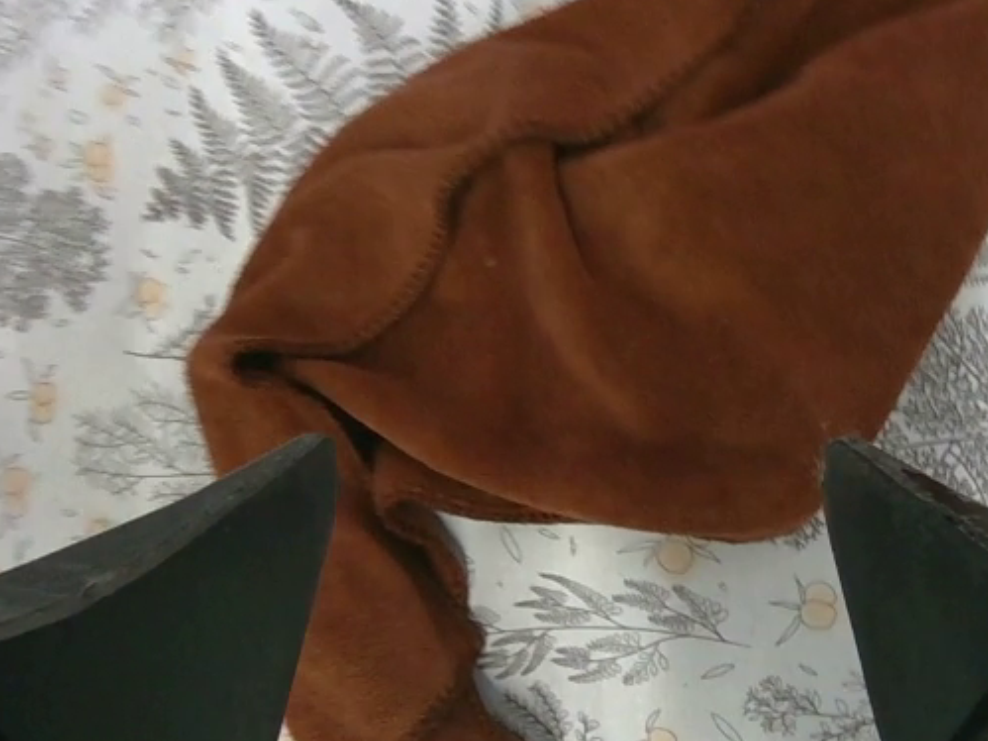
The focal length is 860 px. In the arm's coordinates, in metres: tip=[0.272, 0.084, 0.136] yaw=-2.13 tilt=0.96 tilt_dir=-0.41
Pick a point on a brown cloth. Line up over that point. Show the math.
Brown cloth: pixel (612, 258)
Where the gripper would land: (667, 430)
Gap right in the image ≈ -0.016 m
Gap up in the image ≈ 0.055 m
Image right, in the arm's axes = (cos(yaw), sin(yaw)) = (cos(-2.13), sin(-2.13)) = (-0.531, -0.848)
Image up, in the arm's axes = (-sin(yaw), cos(yaw)) = (0.848, -0.531)
Move = gap right × image right + gap up × image up = -0.016 × (-0.531, -0.848) + 0.055 × (0.848, -0.531) = (0.055, -0.016) m
New position = tip + move = (0.272, 0.084) + (0.055, -0.016) = (0.327, 0.068) m
Length of the move = √(0.055² + (-0.016)²) = 0.057 m
Lined up before moving (within 0.02 m)? 0.057 ≥ 0.02, so no
